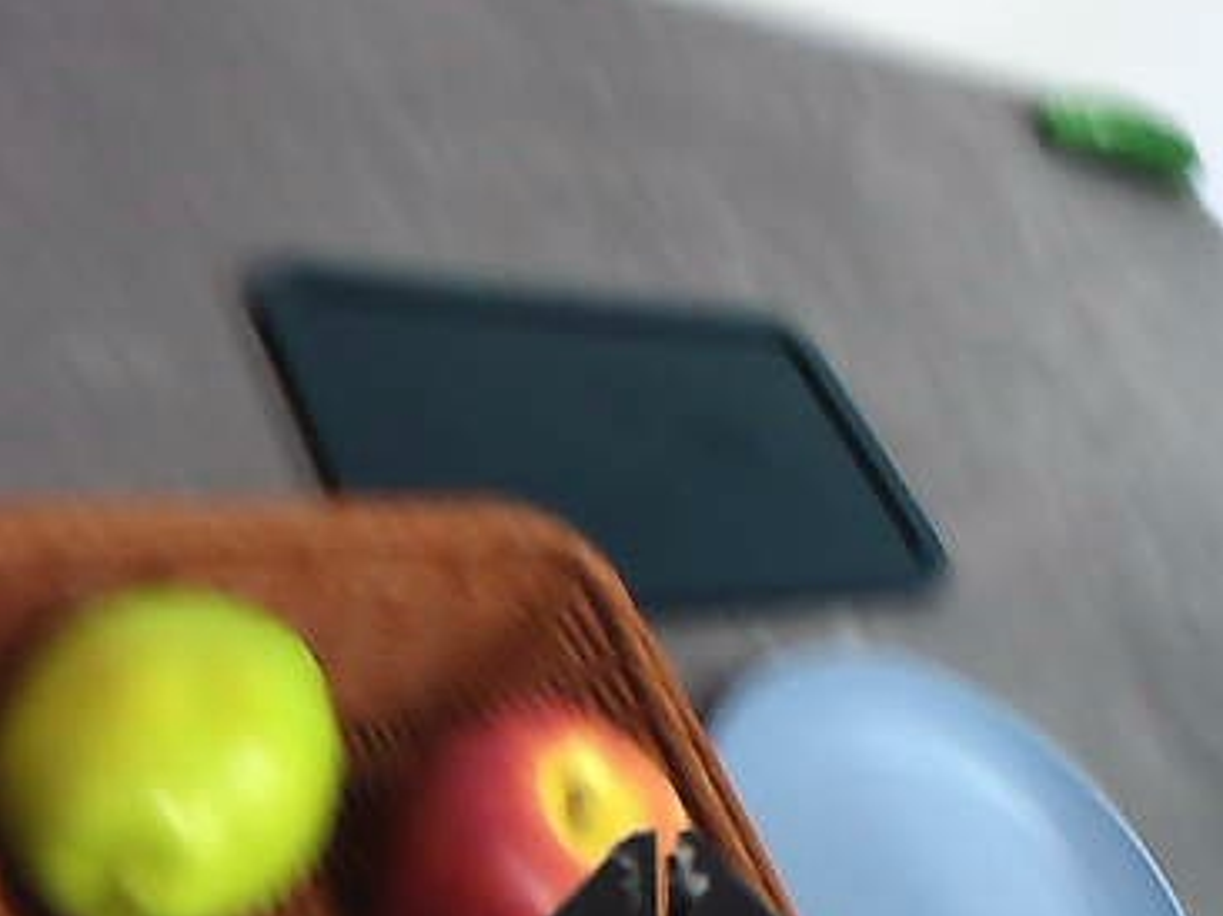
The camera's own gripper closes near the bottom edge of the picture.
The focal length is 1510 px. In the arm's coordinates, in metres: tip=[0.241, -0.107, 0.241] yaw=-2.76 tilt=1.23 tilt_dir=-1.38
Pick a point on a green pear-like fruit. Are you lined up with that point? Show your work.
Green pear-like fruit: pixel (165, 760)
Where the gripper would land if lowered vertically: below the image
Gap right in the image ≈ -0.031 m
Gap up in the image ≈ 0.115 m
Image right, in the arm's axes = (cos(yaw), sin(yaw)) = (cos(-2.76), sin(-2.76)) = (-0.928, -0.372)
Image up, in the arm's axes = (-sin(yaw), cos(yaw)) = (0.372, -0.928)
Move = gap right * image right + gap up * image up = -0.031 * (-0.928, -0.372) + 0.115 * (0.372, -0.928) = (0.072, -0.095) m
Target = tip + move = (0.241, -0.107) + (0.072, -0.095) = (0.313, -0.202) m
Length of the move = sqrt(0.072^2 + (-0.095)^2) = 0.119 m
Lined up (within 0.02 m)? 0.119 >= 0.02, so no
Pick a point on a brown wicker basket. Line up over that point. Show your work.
Brown wicker basket: pixel (442, 610)
Where the gripper would land if lowered vertically: below the image
Gap right in the image ≈ 0.030 m
Gap up in the image ≈ 0.223 m
Image right, in the arm's axes = (cos(yaw), sin(yaw)) = (cos(-2.76), sin(-2.76)) = (-0.928, -0.372)
Image up, in the arm's axes = (-sin(yaw), cos(yaw)) = (0.372, -0.928)
Move = gap right * image right + gap up * image up = 0.030 * (-0.928, -0.372) + 0.223 * (0.372, -0.928) = (0.055, -0.218) m
Target = tip + move = (0.241, -0.107) + (0.055, -0.218) = (0.296, -0.325) m
Length of the move = sqrt(0.055^2 + (-0.218)^2) = 0.225 m
Already lined up (within 0.02 m)? 0.225 >= 0.02, so no
